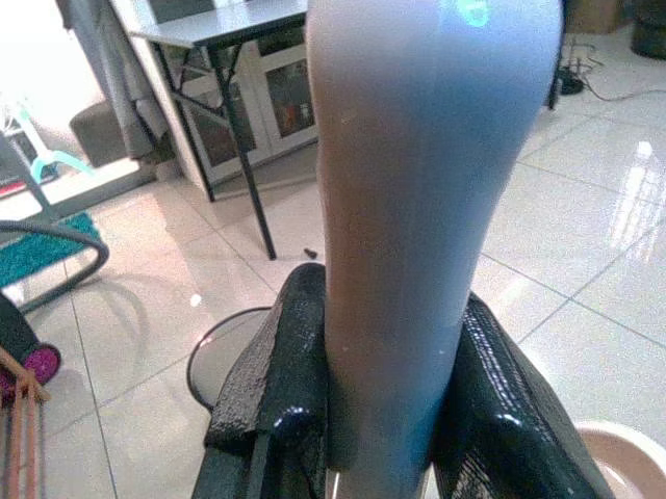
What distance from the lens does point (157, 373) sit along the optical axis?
1055 millimetres

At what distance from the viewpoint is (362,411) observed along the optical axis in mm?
64

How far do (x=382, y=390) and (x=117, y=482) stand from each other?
101.7 cm

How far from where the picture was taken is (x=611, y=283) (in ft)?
3.43

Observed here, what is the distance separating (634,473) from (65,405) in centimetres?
115.8

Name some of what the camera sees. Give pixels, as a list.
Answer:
- broom handle [417,207]

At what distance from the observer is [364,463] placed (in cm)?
7.1

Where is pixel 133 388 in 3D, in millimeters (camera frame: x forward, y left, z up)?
(1032, 494, -343)

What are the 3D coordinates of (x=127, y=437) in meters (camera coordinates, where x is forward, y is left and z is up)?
(0.929, 0.459, -0.417)

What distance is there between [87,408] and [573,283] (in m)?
1.23

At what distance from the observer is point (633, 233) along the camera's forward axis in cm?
116.5

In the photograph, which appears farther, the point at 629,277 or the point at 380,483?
the point at 629,277

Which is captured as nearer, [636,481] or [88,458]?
[636,481]

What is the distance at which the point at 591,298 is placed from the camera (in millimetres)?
1020

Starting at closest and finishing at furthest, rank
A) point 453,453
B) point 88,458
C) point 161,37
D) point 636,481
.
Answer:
point 453,453 < point 636,481 < point 88,458 < point 161,37

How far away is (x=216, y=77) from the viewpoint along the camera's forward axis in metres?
1.02

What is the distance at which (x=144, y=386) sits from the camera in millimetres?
1029

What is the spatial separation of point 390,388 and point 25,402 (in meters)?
1.26
